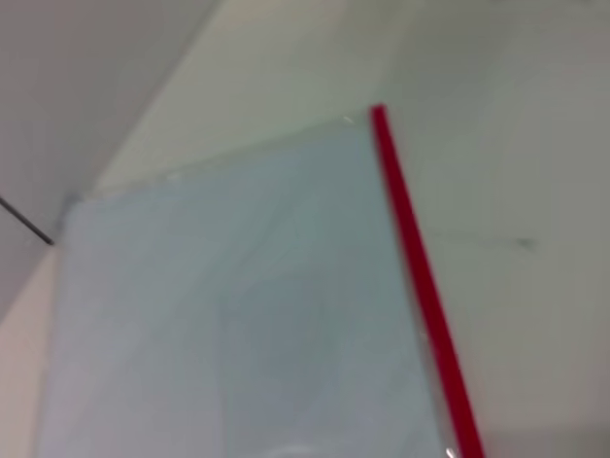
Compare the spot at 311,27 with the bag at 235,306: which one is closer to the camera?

the bag at 235,306

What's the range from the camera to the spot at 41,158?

approximately 408 millimetres

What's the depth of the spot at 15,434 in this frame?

approximately 346 millimetres

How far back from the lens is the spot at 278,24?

approximately 479 millimetres

